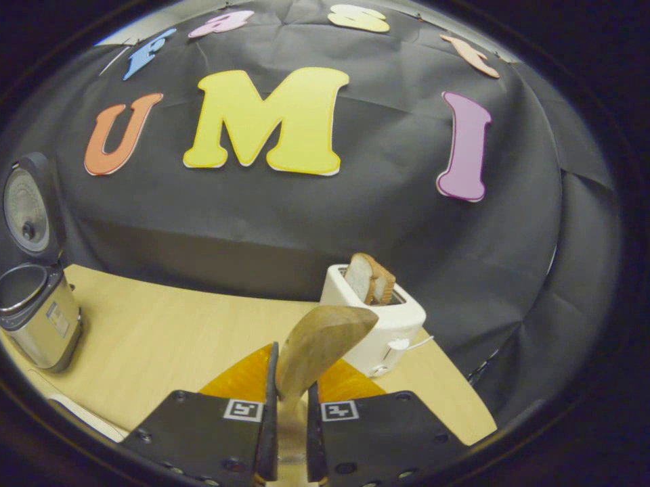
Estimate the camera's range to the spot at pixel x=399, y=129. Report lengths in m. approx. 0.394 m
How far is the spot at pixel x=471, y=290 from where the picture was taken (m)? approx. 0.521 m
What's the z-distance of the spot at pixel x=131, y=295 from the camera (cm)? approx. 38.5 cm
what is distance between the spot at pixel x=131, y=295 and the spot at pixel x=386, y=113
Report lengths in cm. approx. 76.5 cm
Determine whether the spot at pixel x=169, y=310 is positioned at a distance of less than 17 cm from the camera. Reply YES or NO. NO
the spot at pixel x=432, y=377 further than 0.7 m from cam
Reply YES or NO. NO
